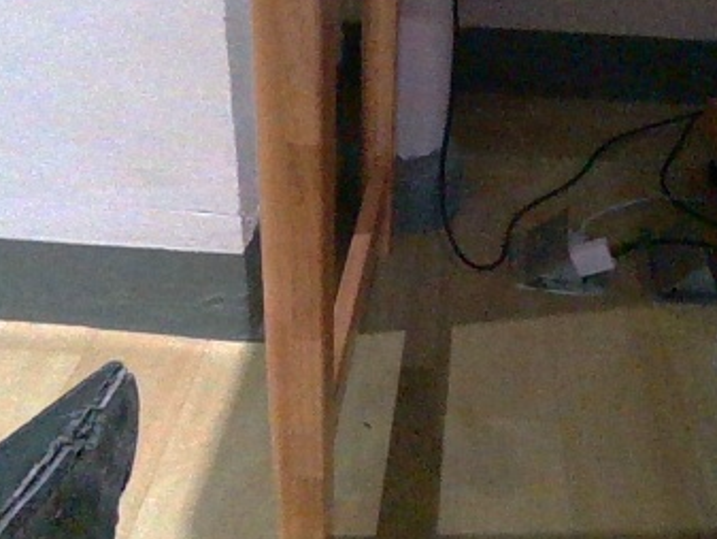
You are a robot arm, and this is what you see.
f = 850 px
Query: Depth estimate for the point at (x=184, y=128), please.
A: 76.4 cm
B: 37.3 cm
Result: A
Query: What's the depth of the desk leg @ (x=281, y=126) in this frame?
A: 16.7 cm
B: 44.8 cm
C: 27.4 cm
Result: B
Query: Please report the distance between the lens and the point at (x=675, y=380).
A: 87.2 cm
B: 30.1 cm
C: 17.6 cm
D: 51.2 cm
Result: A
